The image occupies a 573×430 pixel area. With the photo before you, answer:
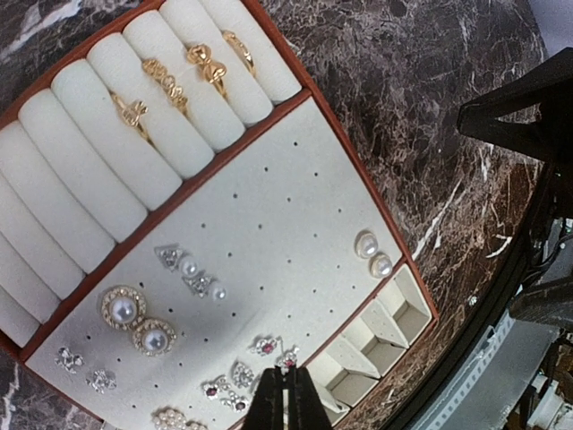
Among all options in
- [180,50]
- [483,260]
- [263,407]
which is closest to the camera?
[263,407]

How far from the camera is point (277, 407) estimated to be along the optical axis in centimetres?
6.8

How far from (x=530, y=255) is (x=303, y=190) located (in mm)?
322

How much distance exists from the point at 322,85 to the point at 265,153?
0.056 m

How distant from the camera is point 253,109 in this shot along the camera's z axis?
102mm

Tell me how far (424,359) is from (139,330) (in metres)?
0.216

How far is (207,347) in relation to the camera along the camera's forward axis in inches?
4.20

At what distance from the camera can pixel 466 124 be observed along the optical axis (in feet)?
0.392

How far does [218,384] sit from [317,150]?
10.1cm

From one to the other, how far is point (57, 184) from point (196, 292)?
5.9 centimetres

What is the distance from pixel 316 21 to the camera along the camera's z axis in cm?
12.8

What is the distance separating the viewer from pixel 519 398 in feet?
1.429

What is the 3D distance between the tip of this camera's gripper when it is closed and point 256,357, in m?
0.027

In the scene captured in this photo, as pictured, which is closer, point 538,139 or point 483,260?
point 538,139

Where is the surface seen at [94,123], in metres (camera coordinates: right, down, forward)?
(-0.058, -0.029, 0.081)

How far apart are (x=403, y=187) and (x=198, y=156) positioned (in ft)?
0.390

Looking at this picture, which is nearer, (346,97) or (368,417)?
(346,97)

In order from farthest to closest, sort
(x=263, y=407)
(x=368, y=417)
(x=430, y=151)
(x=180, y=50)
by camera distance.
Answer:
1. (x=368, y=417)
2. (x=430, y=151)
3. (x=180, y=50)
4. (x=263, y=407)

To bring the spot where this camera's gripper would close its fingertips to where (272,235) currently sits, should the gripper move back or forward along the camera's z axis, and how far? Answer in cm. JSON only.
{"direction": "forward", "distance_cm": 1.8}

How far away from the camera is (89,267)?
8.7 centimetres

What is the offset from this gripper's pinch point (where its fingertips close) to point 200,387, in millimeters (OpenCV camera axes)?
(-34, 15, 15)

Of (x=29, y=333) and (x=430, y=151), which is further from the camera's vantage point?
(x=430, y=151)

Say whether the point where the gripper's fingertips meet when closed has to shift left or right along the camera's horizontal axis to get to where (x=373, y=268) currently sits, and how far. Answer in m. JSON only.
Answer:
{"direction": "right", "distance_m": 0.040}

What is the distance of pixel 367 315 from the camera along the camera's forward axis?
15.5 centimetres

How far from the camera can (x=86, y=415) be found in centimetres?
11.0

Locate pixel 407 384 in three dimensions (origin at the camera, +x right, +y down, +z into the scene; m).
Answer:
(0.104, 0.136, 0.208)

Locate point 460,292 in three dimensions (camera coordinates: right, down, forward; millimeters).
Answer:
(147, 61, 214)
